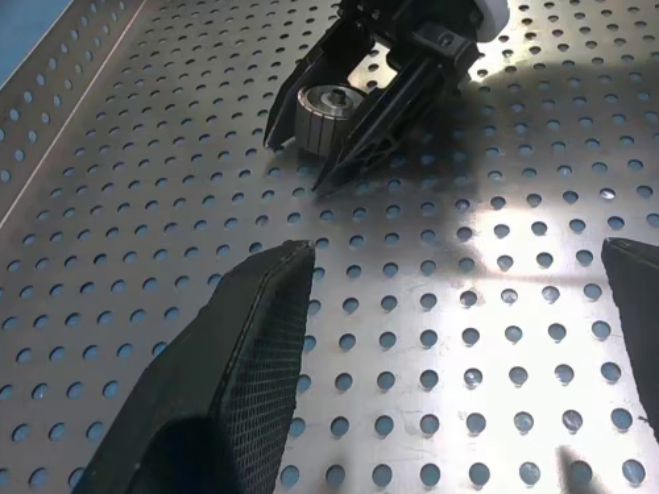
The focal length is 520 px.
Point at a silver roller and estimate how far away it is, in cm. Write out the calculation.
Location: (327, 107)
Edges: (304, 148), (336, 86)
Size in pixels = √((336 − 304)² + (148 − 86)²) = 70 px
Real size ≈ 3.3 cm
Distance from the camera = focal length × real size ÷ size in pixels = 520 × 3.3 ÷ 70 = 24.5 cm
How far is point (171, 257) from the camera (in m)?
0.22
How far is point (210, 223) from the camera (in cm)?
23.2
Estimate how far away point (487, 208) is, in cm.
21.1
